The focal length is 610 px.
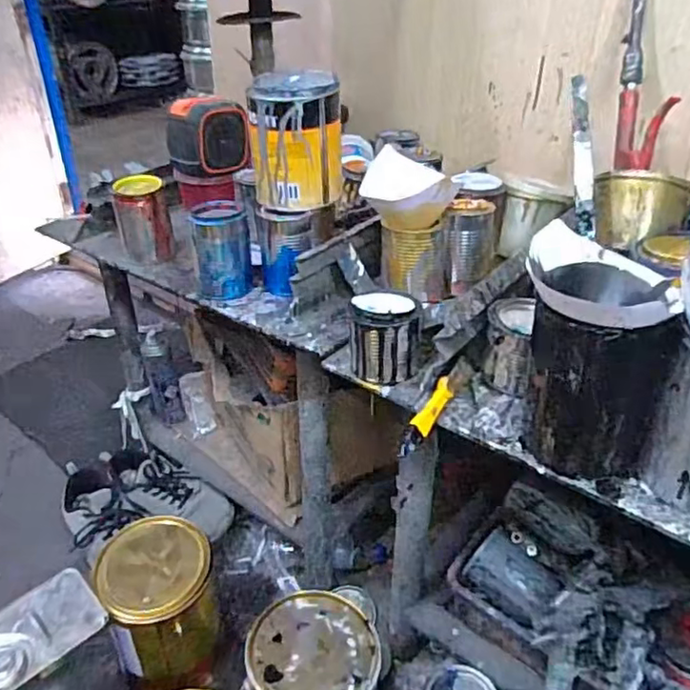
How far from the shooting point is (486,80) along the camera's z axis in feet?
3.010

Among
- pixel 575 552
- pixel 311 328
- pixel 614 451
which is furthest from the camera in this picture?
pixel 575 552

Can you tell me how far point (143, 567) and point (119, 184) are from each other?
0.519 m

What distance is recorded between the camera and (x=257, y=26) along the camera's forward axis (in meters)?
0.795

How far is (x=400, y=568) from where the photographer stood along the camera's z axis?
840 millimetres

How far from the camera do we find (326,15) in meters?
1.017

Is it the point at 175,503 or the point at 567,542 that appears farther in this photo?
the point at 175,503

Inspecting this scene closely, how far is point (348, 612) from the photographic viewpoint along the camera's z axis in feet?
2.596

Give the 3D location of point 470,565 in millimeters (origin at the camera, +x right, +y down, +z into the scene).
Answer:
(159, 281, 796)

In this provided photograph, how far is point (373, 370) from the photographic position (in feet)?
2.001

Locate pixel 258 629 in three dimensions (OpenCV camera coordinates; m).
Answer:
(-0.109, 0.355, 0.766)

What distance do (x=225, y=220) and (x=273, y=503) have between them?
0.483 meters

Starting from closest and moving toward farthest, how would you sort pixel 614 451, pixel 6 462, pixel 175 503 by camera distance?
pixel 614 451 → pixel 175 503 → pixel 6 462

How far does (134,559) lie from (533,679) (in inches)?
21.02

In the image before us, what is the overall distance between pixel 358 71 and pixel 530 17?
0.991 feet

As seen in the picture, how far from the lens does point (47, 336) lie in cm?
161.5

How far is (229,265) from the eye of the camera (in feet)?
2.372

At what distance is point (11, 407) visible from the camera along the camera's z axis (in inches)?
54.79

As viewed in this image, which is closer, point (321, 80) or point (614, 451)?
point (614, 451)

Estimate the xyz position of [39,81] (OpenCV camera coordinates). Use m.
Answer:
(-0.901, -0.777, 1.711)

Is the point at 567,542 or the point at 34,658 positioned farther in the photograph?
the point at 567,542

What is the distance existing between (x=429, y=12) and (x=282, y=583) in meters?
0.951

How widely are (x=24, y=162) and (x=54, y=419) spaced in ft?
2.753
